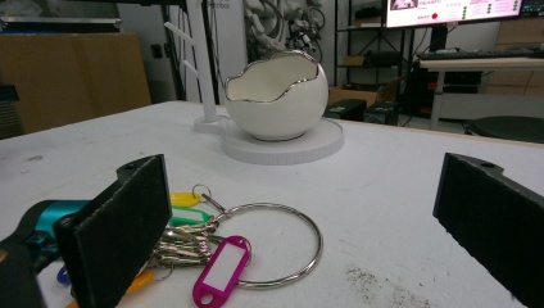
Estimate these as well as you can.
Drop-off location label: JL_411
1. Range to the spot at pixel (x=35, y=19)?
1.60 m
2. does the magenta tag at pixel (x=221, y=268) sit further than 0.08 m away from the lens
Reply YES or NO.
YES
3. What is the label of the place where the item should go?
The item should go to the place labelled JL_411.
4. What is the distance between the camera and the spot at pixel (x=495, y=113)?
1.50 m
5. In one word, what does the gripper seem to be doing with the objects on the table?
Grasping
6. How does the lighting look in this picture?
Bright and fairly even
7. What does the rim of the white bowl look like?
It has a wavy, jagged edge with a shiny metallic trim.
